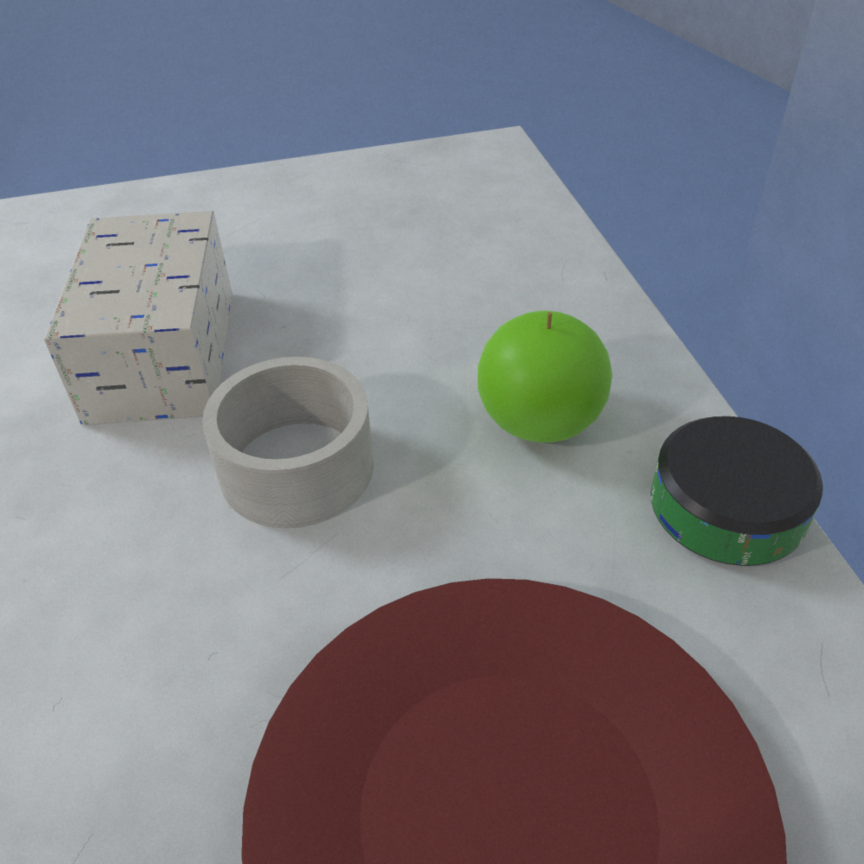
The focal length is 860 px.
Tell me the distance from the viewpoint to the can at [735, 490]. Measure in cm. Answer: Roughly 44.5 cm.
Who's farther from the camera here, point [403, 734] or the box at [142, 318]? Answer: The box at [142, 318].
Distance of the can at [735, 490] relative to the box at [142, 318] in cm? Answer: Roughly 34.6 cm.
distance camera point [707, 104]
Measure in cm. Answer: Roughly 287.9 cm.
